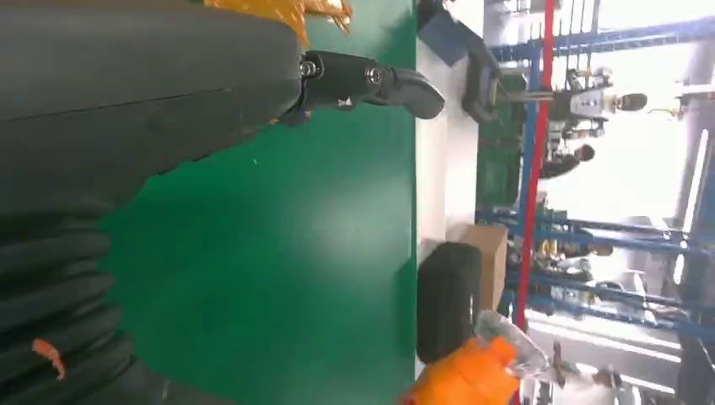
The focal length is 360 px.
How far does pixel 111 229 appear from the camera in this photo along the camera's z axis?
0.243 meters

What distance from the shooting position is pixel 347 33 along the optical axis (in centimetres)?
46.4
